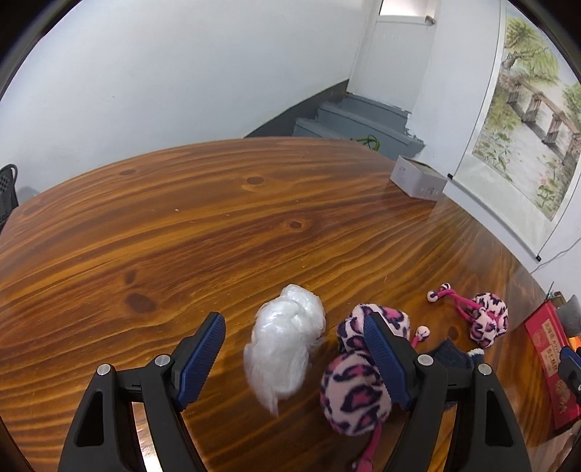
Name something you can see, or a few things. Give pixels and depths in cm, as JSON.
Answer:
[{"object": "leopard-print pouch", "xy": [358, 391], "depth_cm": 9.3}]

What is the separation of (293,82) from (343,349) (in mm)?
1865

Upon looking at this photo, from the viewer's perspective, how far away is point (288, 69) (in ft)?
4.114

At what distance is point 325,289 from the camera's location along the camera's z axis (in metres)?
0.187

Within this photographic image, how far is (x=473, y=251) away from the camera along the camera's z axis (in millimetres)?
300

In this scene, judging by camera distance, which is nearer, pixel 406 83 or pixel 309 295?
pixel 309 295

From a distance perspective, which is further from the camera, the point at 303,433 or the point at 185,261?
the point at 185,261

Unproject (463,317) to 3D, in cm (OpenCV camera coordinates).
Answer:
(18.7, 6.8, 18.7)

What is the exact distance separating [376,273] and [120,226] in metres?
0.279

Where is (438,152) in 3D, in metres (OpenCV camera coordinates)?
(0.939, -0.669, 1.112)

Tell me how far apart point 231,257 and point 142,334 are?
0.100 m

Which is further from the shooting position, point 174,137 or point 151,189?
point 174,137

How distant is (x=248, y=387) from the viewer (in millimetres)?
118

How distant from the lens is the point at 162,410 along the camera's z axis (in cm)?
4.5

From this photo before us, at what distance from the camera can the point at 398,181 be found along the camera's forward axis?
1.346ft

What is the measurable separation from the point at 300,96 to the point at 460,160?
1.292 m

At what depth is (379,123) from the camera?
4.589 ft

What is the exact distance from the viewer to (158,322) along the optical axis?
13.4 cm
